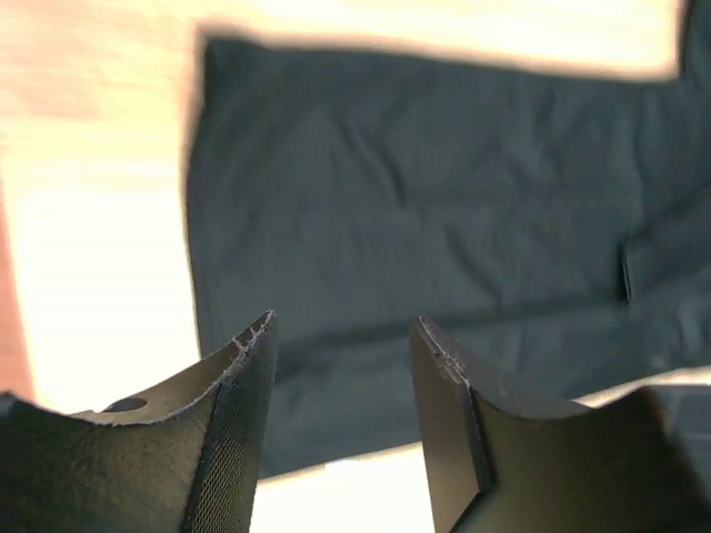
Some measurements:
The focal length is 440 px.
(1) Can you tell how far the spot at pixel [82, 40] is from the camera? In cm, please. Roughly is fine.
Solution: Roughly 21cm.
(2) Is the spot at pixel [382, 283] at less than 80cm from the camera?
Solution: Yes.
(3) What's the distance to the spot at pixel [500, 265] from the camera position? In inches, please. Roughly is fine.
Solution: Roughly 14in.
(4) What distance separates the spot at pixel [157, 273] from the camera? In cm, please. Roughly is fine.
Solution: Roughly 27cm.
